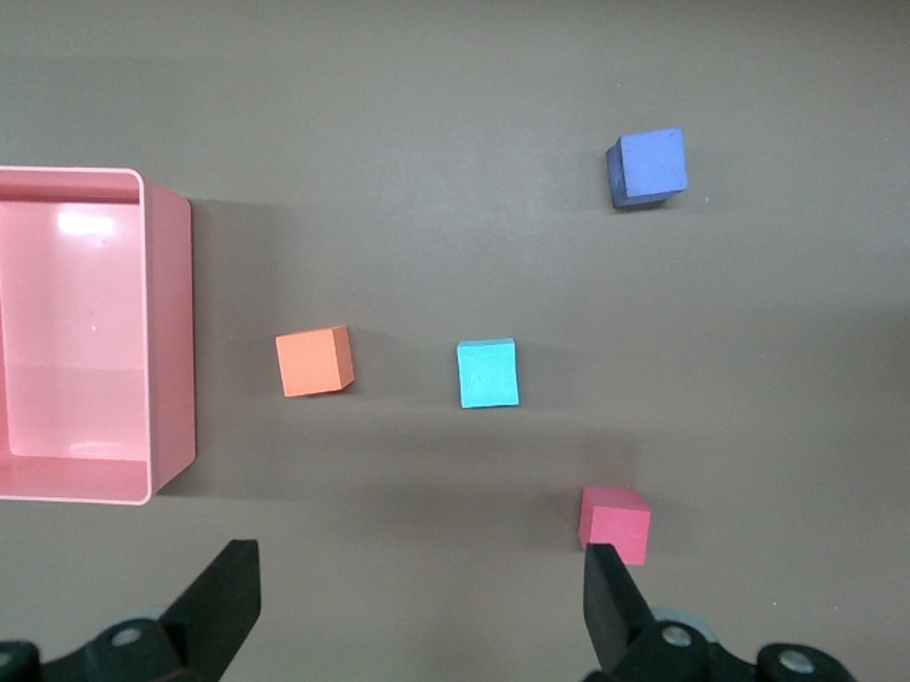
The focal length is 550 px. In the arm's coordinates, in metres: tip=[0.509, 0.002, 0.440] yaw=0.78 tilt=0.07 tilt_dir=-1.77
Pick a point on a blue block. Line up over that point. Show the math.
Blue block: at (488, 377)
Where the gripper would land: (470, 361)
Offset right in the image ≈ 0.017 m
Offset up in the image ≈ -0.015 m
Image right, in the arm's axes = (cos(yaw), sin(yaw)) = (cos(0.78), sin(0.78)) = (0.711, 0.703)
Image up, in the arm's axes = (-sin(yaw), cos(yaw)) = (-0.703, 0.711)
Move = offset right × image right + offset up × image up = 0.017 × (0.711, 0.703) + (-0.015) × (-0.703, 0.711) = (0.023, 0.001) m
New position = tip + move = (0.509, 0.002) + (0.023, 0.001) = (0.532, 0.003) m
Distance to move = √(0.023² + 0.001²) = 0.023 m
Lined up to begin with (within 0.02 m)? 0.023 ≥ 0.02, so no
